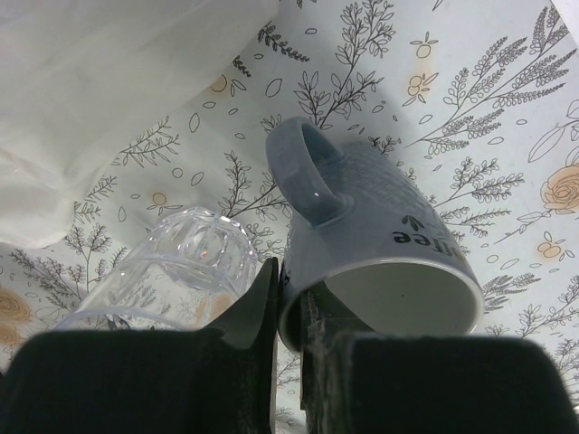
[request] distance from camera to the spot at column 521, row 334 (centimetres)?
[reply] 24.2 centimetres
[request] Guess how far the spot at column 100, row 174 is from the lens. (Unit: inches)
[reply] 6.5 inches
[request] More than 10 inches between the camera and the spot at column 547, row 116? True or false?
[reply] false
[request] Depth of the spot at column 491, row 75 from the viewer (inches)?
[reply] 6.2 inches
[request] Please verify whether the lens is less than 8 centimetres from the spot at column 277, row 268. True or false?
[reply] false
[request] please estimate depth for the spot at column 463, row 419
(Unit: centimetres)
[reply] 2.9 centimetres
